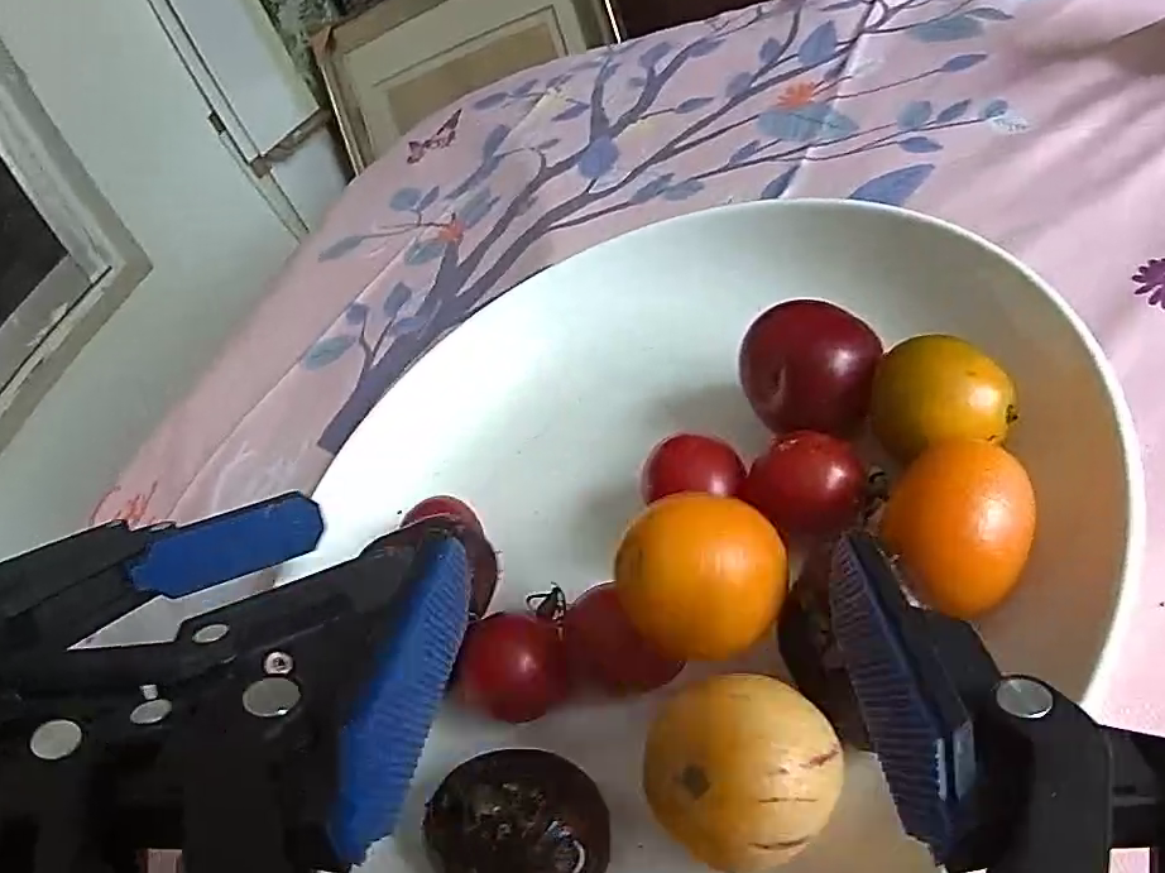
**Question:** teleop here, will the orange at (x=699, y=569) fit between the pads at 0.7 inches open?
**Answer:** no

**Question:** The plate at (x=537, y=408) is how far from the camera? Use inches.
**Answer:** 11.4

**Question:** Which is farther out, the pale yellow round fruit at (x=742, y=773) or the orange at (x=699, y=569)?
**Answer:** orange

